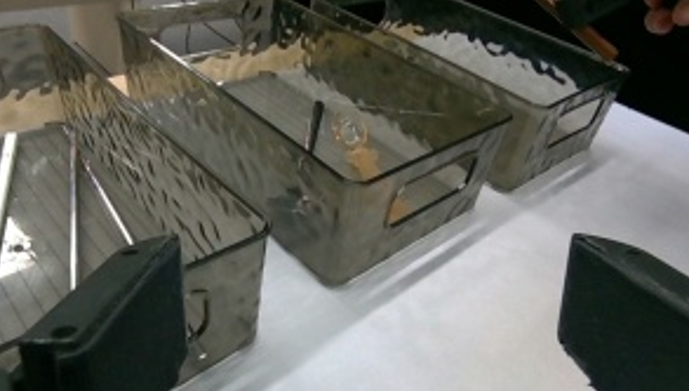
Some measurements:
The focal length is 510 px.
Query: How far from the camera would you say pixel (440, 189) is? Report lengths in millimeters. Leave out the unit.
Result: 392
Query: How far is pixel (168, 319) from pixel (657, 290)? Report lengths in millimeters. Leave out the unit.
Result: 77
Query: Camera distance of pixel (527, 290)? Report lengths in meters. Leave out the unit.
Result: 0.320
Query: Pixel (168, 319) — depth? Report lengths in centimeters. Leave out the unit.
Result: 8.5
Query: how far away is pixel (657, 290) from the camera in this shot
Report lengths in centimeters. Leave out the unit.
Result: 7.4
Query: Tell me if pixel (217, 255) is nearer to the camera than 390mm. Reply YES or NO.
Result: YES.
